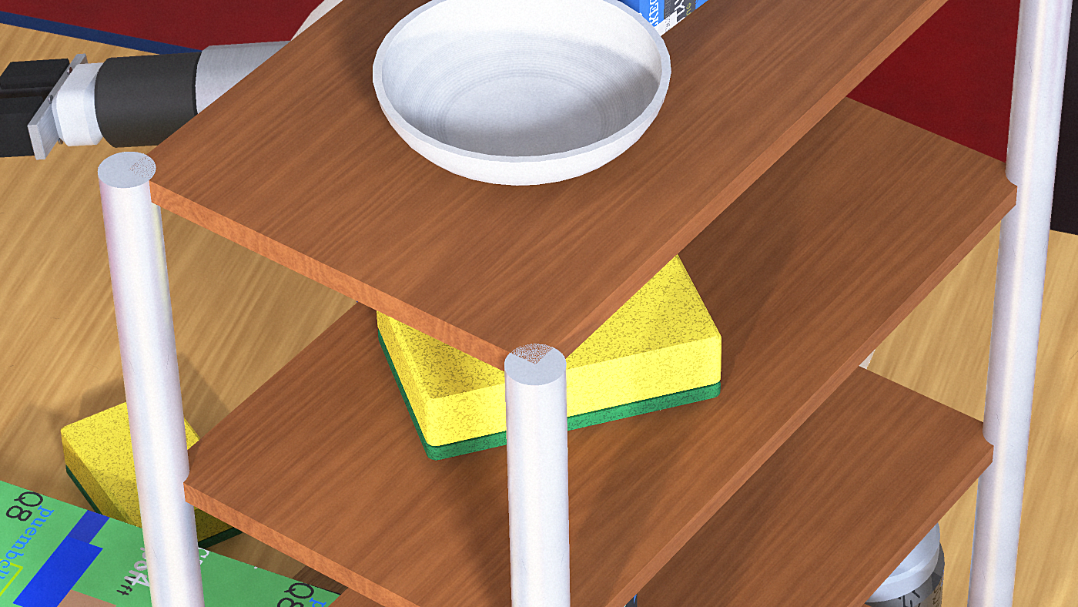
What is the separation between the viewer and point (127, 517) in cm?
184.1

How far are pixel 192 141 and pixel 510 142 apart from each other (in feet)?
0.354

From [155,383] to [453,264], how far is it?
0.145 meters

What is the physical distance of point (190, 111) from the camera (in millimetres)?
1905

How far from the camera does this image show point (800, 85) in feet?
4.036

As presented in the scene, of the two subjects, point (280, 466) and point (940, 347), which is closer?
point (280, 466)

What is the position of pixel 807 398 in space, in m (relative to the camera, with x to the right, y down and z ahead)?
(0.098, 0.035, 1.317)

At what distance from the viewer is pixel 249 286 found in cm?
202.5

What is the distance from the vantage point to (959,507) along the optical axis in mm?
1882

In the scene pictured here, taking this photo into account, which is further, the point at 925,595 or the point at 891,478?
the point at 925,595

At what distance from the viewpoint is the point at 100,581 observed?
176.4cm

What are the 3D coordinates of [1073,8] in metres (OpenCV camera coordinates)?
(0.439, -0.242, 2.958)

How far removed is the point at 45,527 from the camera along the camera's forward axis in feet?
5.883

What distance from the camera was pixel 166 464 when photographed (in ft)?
4.194

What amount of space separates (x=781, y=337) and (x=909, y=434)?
0.590 ft

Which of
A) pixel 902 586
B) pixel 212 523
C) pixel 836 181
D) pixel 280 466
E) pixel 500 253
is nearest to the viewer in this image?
pixel 500 253

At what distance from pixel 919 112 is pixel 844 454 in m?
2.189
